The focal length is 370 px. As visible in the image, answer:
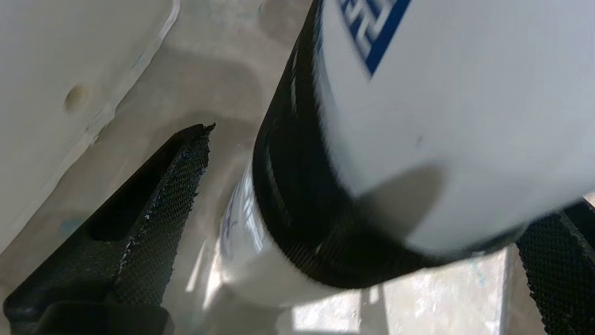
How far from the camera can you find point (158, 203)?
88 millimetres

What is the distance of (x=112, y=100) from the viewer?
0.905ft

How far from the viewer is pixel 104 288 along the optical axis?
0.07 m

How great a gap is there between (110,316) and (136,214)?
27 millimetres

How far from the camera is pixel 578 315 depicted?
0.08m

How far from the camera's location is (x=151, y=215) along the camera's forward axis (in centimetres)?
8.3

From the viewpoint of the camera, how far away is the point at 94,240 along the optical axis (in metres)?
0.08

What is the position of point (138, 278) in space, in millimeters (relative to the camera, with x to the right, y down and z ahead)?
(-33, 23, 78)

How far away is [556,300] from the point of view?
0.08 metres

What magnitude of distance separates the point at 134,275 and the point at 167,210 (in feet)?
0.06

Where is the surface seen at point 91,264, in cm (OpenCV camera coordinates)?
(-3.9, 1.8, 7.2)

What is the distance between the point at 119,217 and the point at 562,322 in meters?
0.10

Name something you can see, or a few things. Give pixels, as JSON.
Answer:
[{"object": "cleaner", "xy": [462, 113]}]

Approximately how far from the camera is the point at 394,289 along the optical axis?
0.887 feet
